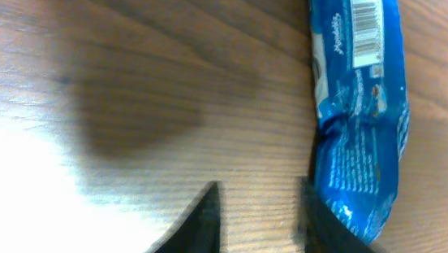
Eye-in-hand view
Are the gripper fingertips closer than 3.4 centimeters to the blue Oreo pack at pixel [359, 64]? Answer: no
